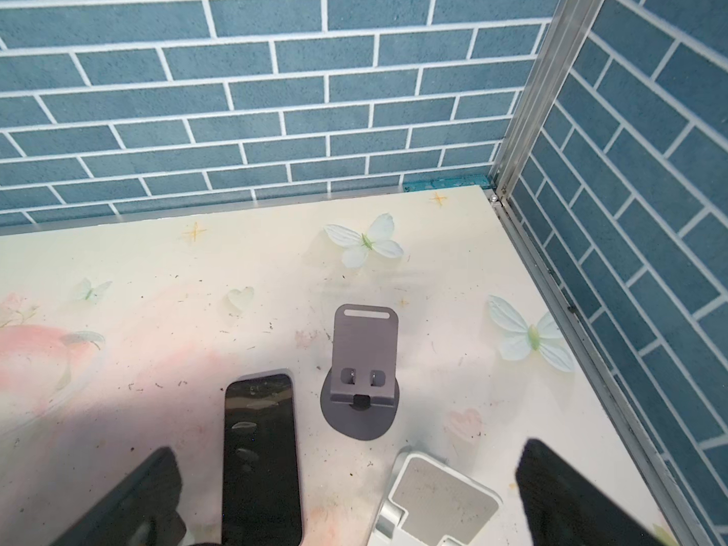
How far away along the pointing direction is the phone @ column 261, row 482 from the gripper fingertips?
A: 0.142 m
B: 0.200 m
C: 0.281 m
A
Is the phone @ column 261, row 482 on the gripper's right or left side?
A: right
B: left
B
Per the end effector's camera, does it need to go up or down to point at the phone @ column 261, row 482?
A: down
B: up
A
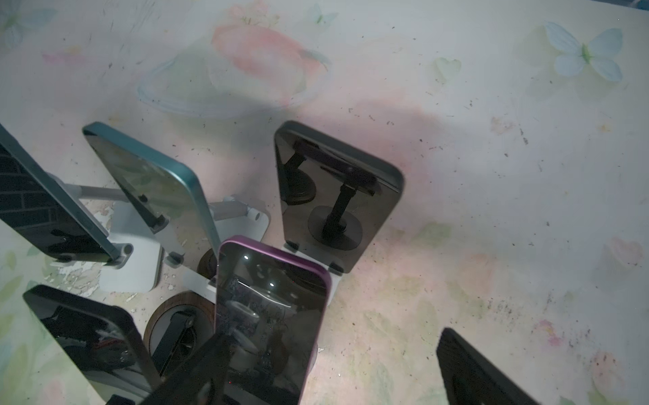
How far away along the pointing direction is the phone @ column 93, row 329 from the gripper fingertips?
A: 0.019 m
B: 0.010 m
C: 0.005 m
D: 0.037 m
D
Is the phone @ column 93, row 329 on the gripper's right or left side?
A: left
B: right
A
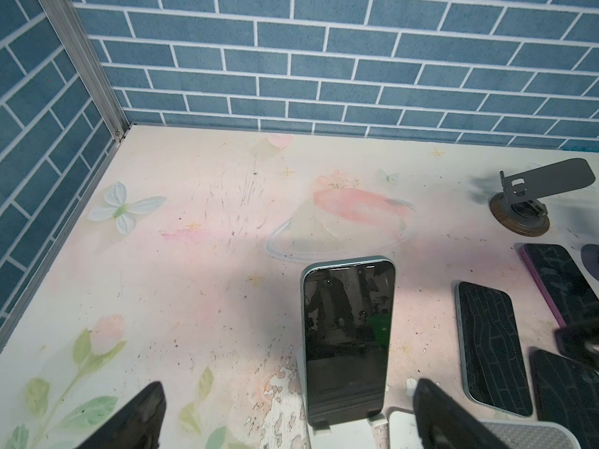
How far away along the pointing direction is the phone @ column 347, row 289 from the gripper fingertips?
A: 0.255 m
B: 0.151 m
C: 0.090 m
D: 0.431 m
C
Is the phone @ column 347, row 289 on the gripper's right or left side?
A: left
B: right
B
